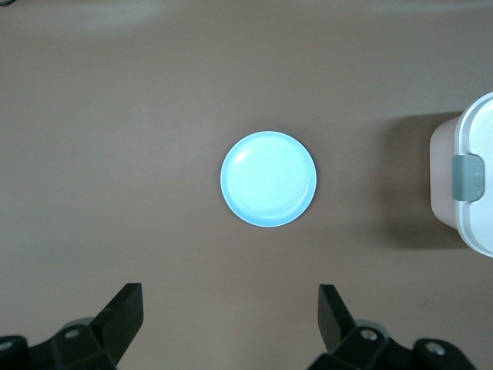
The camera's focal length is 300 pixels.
Sideways distance, fingertips to the blue plate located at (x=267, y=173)? Use cm. Roughly is fine. Use signs: + is right.
Answer:
5
Please tell me how far I should go up or down in the tool frame to center on the blue plate. Use cm. Roughly is fine. Use signs: + is up.
Answer:
5
would 80cm of forward travel leave the gripper short of the blue plate
True or false?
Answer:
false
